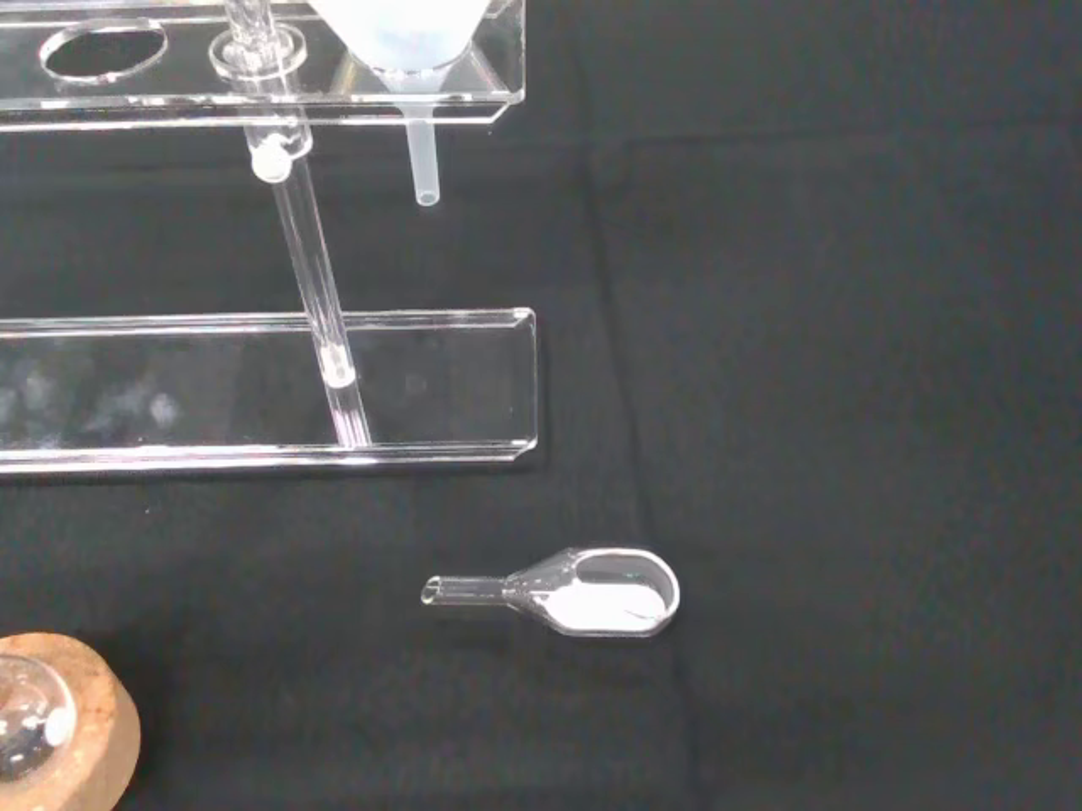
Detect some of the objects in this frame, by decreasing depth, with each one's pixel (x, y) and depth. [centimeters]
- clear acrylic rack: [322, 384], 52.1 cm
- glass weighing funnel: [599, 592], 42.7 cm
- glass tube: [257, 59], 37.5 cm

